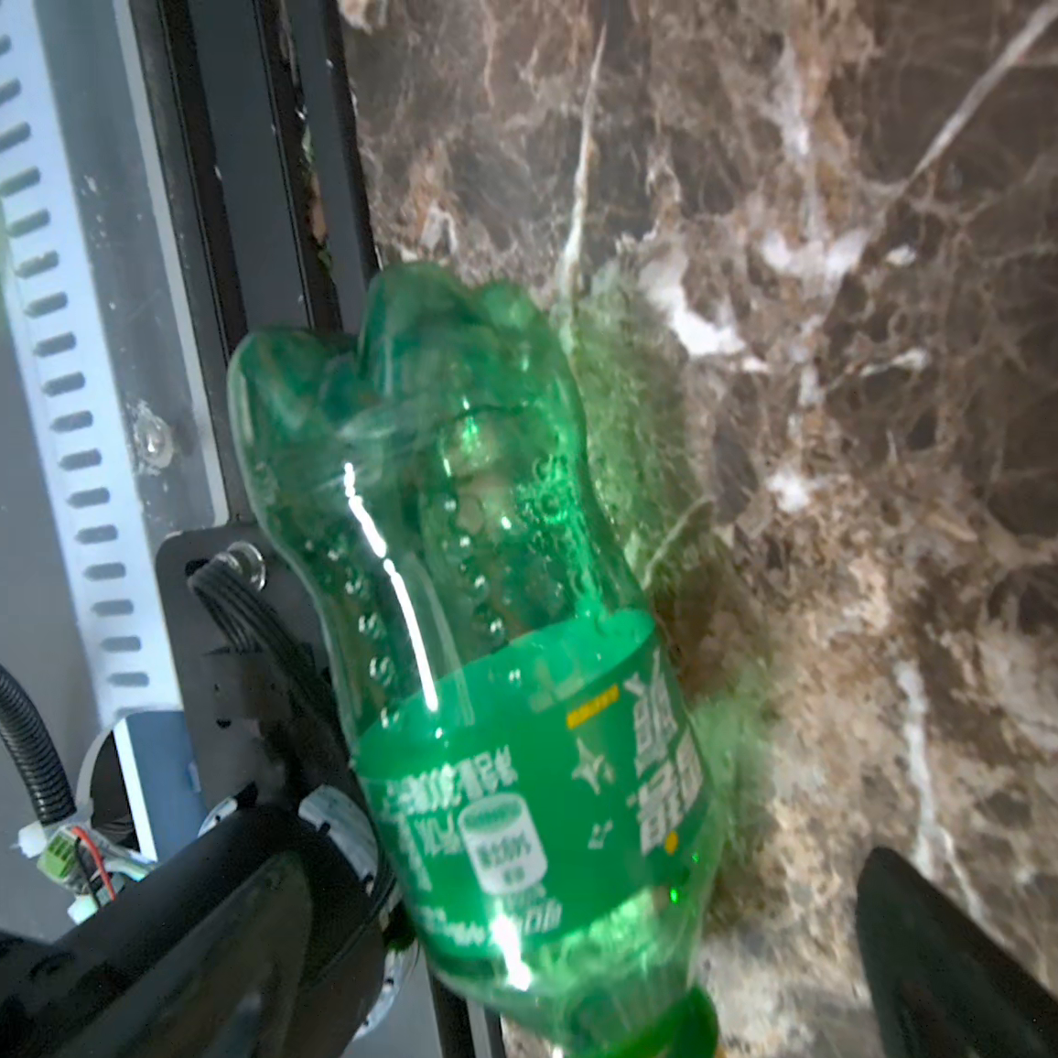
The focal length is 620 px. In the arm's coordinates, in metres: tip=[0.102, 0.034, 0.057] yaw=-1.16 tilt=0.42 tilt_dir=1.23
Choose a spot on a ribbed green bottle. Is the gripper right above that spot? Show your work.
Ribbed green bottle: pixel (477, 619)
Where the gripper would land: (570, 887)
Error right in the image ≈ -0.018 m
Error up in the image ≈ 0.036 m
Image right, in the arm's axes = (cos(yaw), sin(yaw)) = (cos(-1.16), sin(-1.16)) = (0.399, -0.917)
Image up, in the arm's axes = (-sin(yaw), cos(yaw)) = (0.917, 0.399)
Move = error right × image right + error up × image up = -0.018 × (0.399, -0.917) + 0.036 × (0.917, 0.399) = (0.026, 0.031) m
New position = tip + move = (0.102, 0.034) + (0.026, 0.031) = (0.128, 0.065) m
Distance to move = √(0.026² + 0.031²) = 0.040 m
Lined up (within 0.02 m)? 0.040 ≥ 0.02, so no
